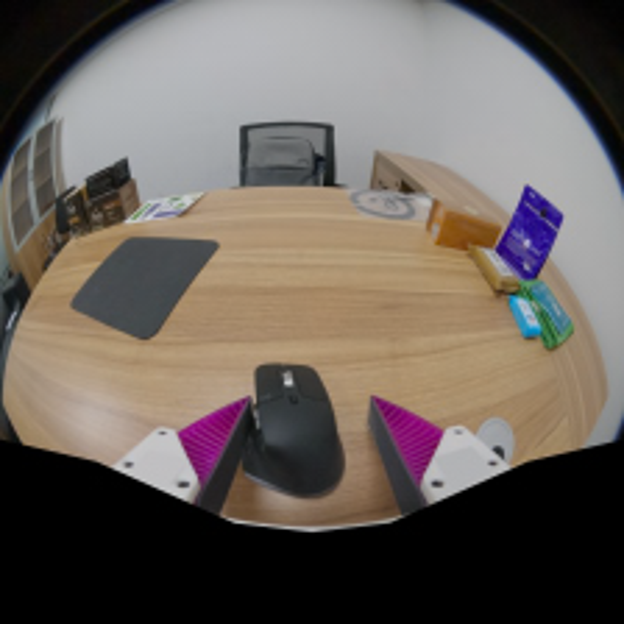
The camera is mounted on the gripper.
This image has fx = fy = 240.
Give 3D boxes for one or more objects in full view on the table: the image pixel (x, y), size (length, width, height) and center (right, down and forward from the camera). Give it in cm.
1. black computer mouse: [293, 447]; [9.8, 7.4, 5.5]; [-1.2, 9.1, 16.7] cm

